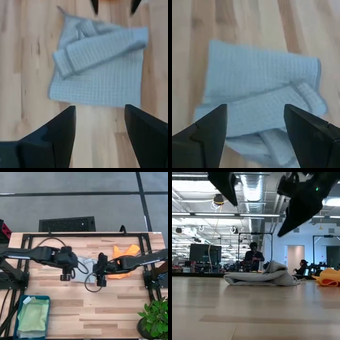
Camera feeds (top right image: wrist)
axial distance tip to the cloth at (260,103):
111 millimetres
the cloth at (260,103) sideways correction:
right by 17 millimetres
